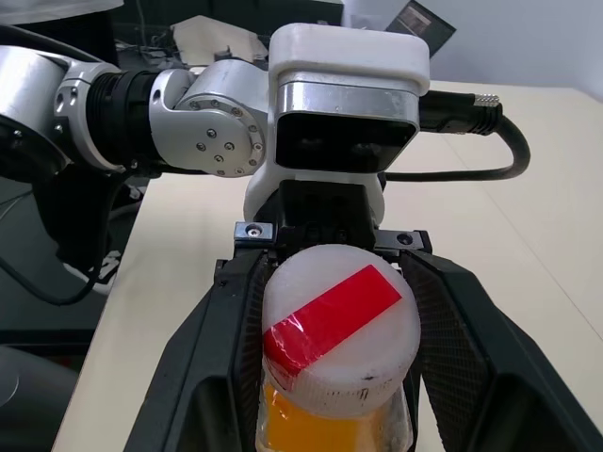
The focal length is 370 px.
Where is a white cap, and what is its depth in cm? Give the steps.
Location: (339, 330)
Edges: (341, 245), (341, 417)
Apparent size = 417 - 245 = 172 px
Physical size ≈ 4.0 cm
Distance = focal length · physical size / apparent size = 370 · 4.0 / 172 = 8.6 cm
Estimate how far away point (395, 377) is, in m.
0.08
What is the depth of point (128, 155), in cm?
23.3
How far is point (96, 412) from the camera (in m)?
0.23
